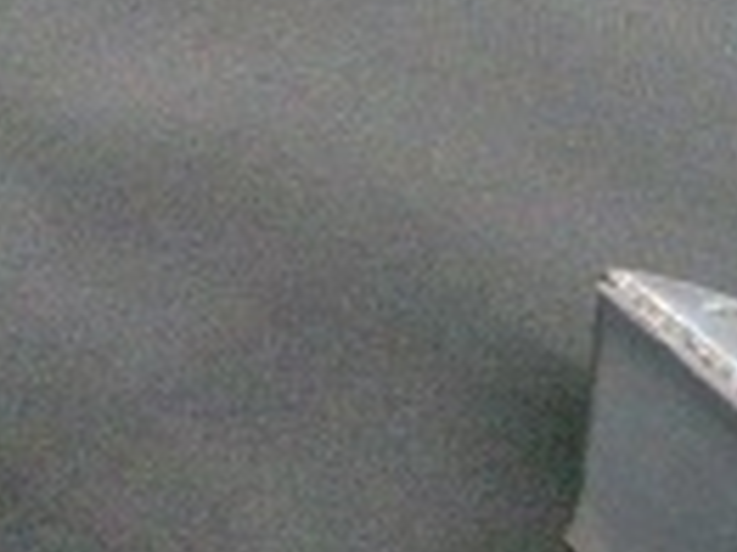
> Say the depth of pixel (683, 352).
Depth: 4 inches.
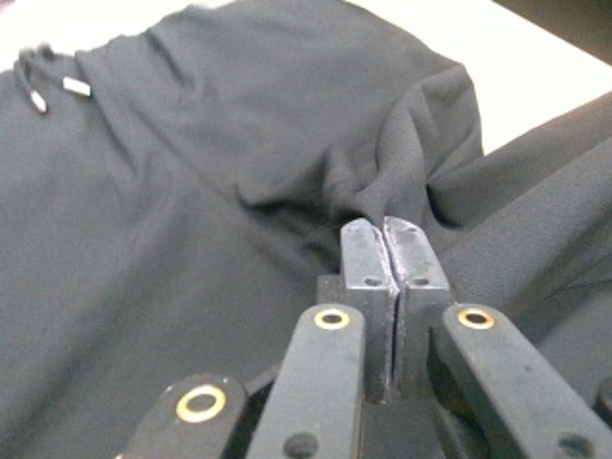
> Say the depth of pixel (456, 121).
Depth: 12 inches.
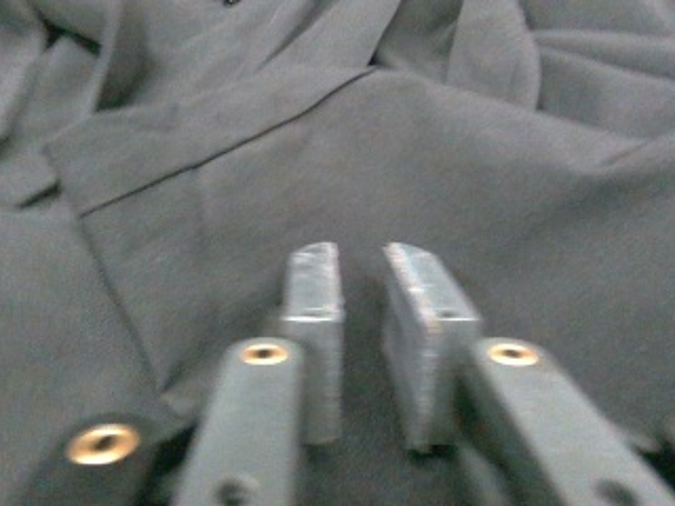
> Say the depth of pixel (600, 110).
Depth: 7 inches.
